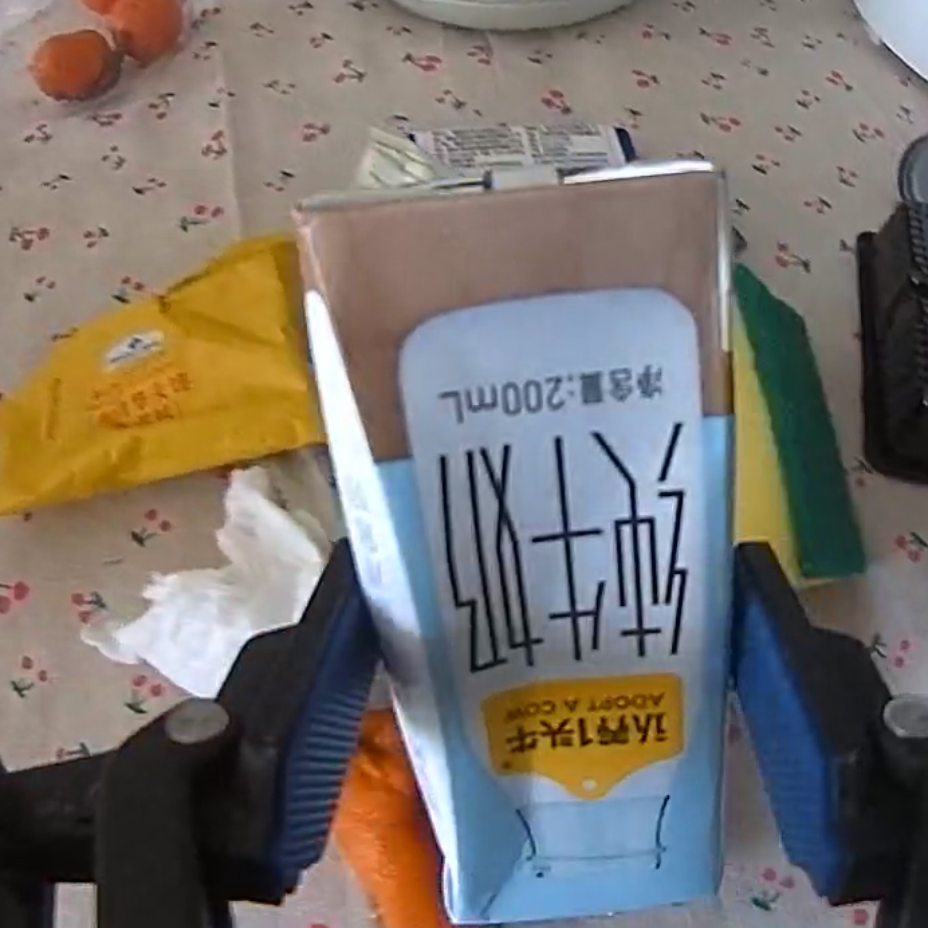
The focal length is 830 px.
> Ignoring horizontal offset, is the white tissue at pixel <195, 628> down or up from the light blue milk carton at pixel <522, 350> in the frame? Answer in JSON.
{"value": "down"}
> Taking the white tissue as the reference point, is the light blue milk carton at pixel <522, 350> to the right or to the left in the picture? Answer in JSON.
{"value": "right"}
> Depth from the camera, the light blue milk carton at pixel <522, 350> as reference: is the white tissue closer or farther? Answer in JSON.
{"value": "farther"}
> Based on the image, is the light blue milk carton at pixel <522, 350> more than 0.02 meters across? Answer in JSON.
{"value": true}
